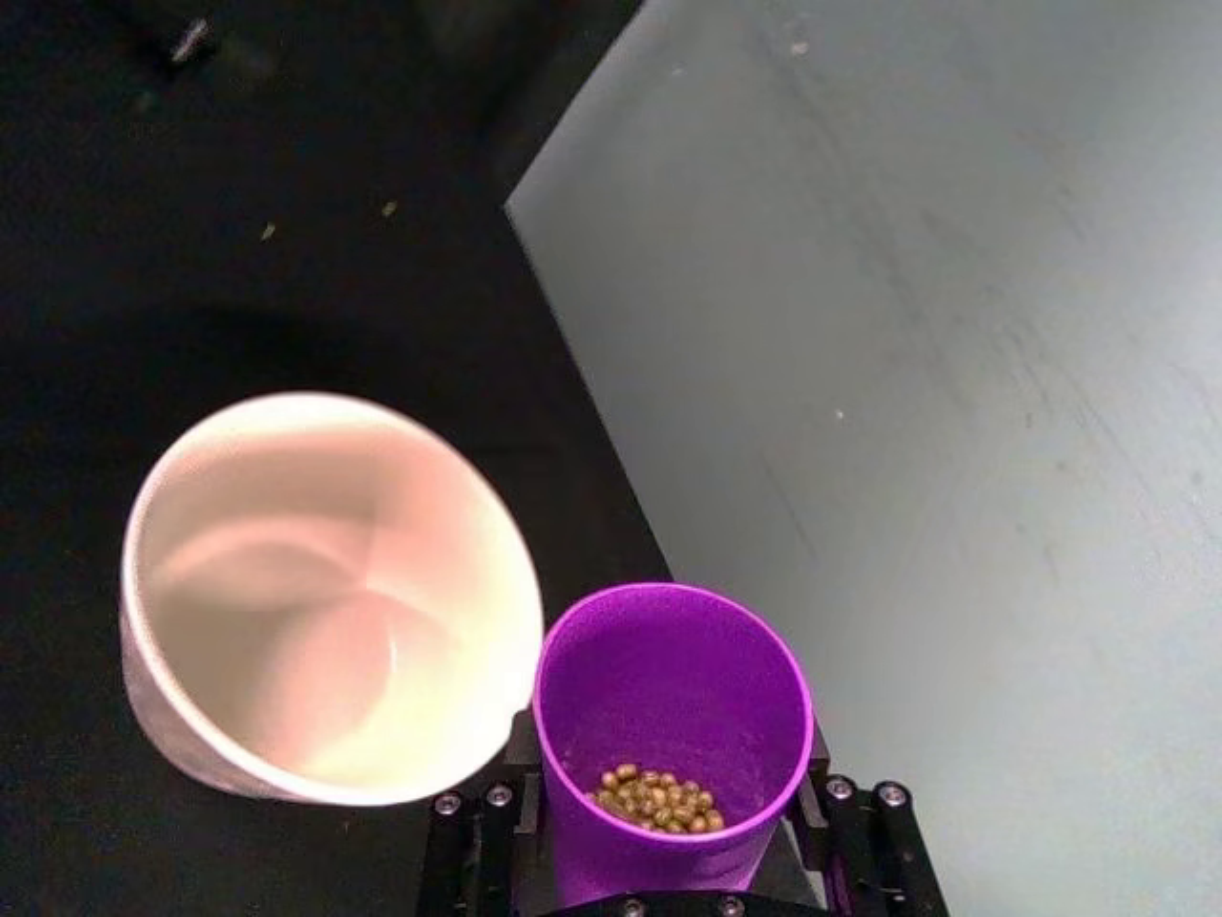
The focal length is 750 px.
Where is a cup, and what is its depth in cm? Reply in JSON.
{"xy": [333, 616], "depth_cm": 28.9}
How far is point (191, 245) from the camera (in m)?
0.34
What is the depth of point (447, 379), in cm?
41.7
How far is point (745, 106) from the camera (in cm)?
75.8
